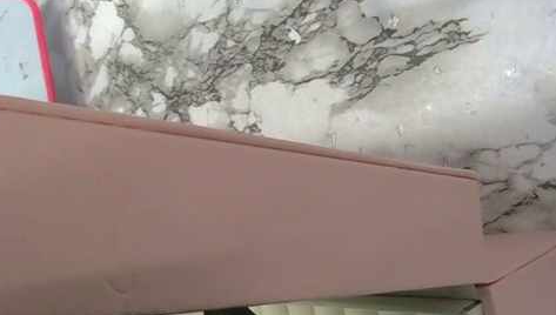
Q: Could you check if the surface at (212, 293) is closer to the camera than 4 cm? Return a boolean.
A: false
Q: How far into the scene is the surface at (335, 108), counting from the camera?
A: Depth: 25.8 cm.
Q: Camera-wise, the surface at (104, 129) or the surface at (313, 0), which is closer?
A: The surface at (104, 129) is the nearer one.
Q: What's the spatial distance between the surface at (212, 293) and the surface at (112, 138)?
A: My estimate is 3.1 cm.
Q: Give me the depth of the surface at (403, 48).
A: 23.1 cm.
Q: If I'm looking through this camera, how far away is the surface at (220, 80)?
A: Around 31.2 cm.
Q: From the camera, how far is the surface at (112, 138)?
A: 7.8 cm from the camera.
